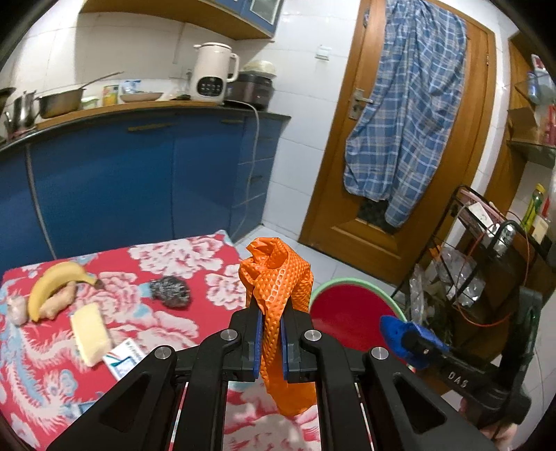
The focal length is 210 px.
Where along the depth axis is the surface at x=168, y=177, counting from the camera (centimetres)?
64.0 centimeters.
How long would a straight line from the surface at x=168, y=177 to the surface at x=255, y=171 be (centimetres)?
58.3 centimeters.
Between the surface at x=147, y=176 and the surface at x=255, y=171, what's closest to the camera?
The surface at x=147, y=176.
